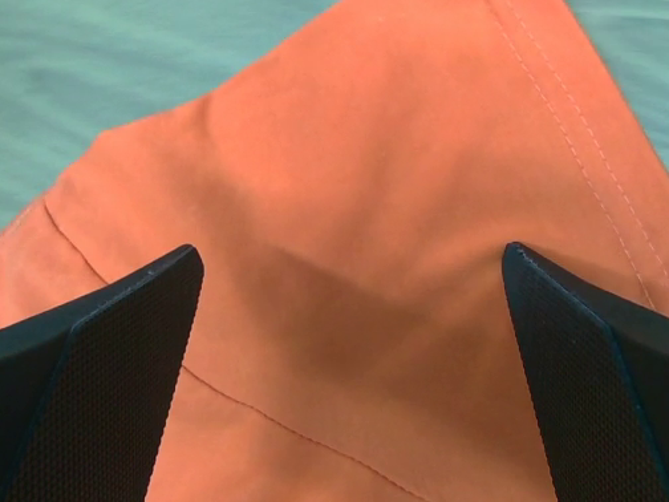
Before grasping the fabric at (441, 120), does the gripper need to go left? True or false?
False

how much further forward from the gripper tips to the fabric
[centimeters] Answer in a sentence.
Along the tool axis, the fabric sits beyond the tool tip by 3.6 cm.

